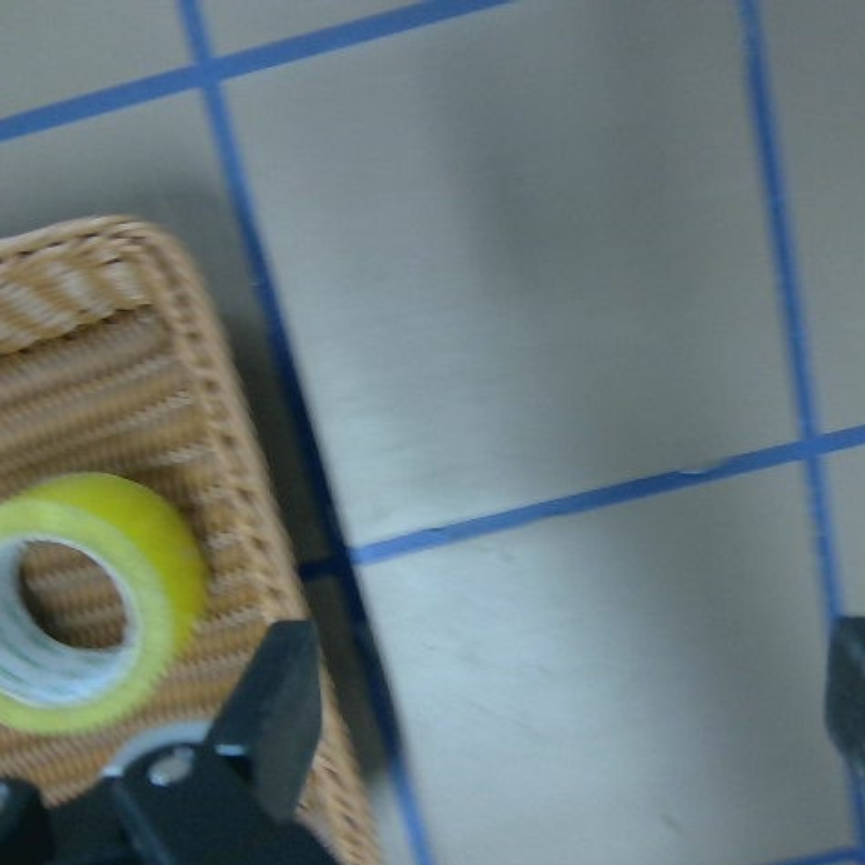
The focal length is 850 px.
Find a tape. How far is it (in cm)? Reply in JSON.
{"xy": [40, 683], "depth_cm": 39.1}
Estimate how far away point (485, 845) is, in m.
0.467
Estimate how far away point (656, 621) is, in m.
0.440
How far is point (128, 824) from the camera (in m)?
0.091
